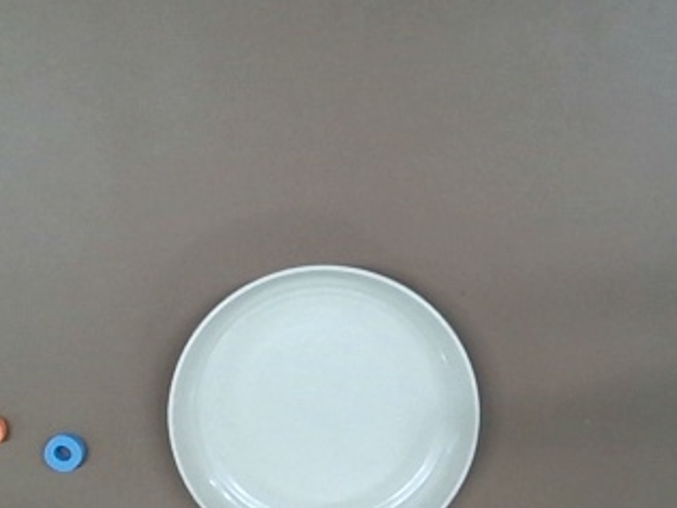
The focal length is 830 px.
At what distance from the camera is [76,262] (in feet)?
1.742

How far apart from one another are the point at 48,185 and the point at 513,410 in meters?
0.334

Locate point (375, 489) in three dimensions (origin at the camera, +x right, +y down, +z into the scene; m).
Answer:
(0.025, 0.159, 0.545)

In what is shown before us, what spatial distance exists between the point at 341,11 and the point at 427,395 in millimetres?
247

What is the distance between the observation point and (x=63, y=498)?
54.4 centimetres

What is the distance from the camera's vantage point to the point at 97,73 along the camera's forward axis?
0.521 meters

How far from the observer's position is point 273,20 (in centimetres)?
52.2

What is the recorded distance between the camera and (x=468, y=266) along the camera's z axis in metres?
0.538

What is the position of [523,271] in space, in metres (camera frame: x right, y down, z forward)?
(0.120, 0.012, 0.539)

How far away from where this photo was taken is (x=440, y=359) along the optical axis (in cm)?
53.1

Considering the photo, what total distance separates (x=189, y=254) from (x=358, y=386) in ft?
0.457

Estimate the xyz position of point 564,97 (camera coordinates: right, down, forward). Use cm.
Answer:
(14.1, -9.6, 53.1)

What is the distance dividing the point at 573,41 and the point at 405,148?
0.121m

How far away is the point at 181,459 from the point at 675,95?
1.271 ft

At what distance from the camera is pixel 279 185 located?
0.531 meters

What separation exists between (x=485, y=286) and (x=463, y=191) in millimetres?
62

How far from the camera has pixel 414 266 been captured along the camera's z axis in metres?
0.537

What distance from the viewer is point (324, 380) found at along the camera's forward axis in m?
0.539
